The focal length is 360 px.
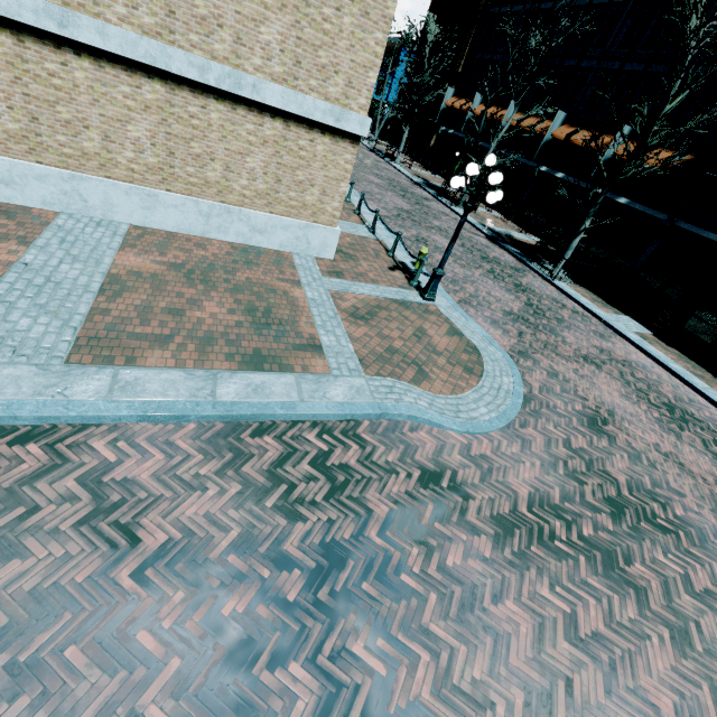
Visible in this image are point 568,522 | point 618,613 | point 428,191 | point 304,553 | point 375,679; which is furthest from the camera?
point 428,191

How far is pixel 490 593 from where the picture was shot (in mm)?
4184

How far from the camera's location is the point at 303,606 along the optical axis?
3.52 metres

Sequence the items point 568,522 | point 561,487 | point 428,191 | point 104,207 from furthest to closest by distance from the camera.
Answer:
point 428,191 → point 104,207 → point 561,487 → point 568,522

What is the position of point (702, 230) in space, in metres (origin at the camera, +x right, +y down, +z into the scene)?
(15.60, -5.81, 16.23)

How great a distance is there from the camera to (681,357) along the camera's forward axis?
1298 cm

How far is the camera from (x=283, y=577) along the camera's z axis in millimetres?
3662

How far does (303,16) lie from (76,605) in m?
9.63

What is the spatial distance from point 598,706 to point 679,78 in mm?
17685

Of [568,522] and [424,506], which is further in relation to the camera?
[568,522]

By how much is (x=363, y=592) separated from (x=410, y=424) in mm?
2761

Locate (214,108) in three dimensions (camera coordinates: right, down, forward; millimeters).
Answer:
(-2991, -5203, 7449)

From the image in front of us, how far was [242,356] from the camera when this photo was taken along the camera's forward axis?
5902 millimetres

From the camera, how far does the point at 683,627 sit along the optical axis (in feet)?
15.1

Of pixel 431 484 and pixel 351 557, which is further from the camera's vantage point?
pixel 431 484

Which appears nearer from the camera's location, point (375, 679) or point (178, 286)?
point (375, 679)

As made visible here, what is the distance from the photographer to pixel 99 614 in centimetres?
303

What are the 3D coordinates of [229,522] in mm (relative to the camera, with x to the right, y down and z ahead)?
(-1414, 1794, 3918)

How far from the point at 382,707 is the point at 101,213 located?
9.92m

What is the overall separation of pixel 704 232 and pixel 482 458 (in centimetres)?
1849

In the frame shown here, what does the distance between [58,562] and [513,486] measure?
5662 mm

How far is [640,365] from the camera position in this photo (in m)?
11.4

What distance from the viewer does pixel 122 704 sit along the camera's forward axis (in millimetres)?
2680
